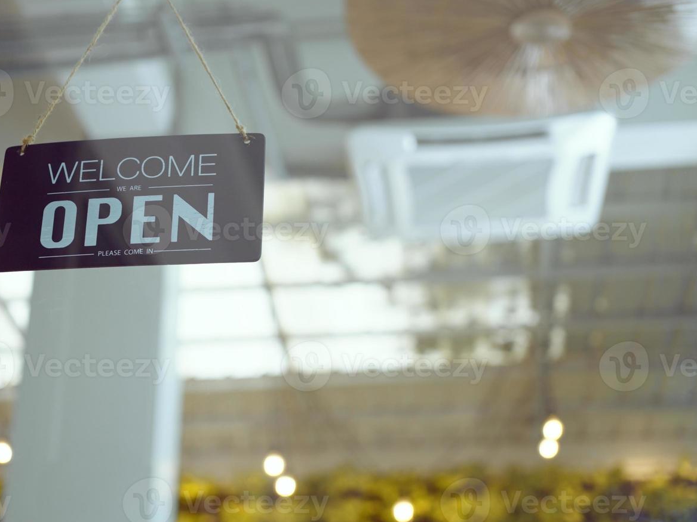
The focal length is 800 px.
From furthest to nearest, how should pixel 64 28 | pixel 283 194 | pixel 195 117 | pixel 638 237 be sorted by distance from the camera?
pixel 638 237, pixel 283 194, pixel 64 28, pixel 195 117

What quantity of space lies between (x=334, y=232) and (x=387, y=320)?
94cm

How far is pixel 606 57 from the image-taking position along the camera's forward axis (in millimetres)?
2669

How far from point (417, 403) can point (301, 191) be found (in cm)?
169

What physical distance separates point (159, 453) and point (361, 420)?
1.98 meters

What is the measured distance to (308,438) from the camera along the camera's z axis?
466 centimetres

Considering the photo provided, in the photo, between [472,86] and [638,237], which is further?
[638,237]

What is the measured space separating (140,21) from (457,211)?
75.8 inches

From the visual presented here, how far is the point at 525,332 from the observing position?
555cm

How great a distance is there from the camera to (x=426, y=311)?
17.8 feet

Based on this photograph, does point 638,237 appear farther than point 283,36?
Yes

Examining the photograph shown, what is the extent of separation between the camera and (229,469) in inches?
166

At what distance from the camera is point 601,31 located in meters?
2.61

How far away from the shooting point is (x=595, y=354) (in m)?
5.49

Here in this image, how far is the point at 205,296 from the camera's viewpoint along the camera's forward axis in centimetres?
244

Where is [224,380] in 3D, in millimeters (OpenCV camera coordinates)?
(-636, 617, 4107)

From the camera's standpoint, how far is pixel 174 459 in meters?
3.71

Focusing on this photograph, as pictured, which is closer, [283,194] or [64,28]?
[64,28]

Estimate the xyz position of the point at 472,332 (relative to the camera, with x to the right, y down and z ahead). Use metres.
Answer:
(0.87, 0.50, 5.61)

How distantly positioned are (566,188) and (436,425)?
216cm

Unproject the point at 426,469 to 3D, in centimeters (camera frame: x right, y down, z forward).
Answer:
(43, 117, 450)

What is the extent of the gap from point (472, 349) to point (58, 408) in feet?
12.1

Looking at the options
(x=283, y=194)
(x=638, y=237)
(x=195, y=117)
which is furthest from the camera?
(x=638, y=237)
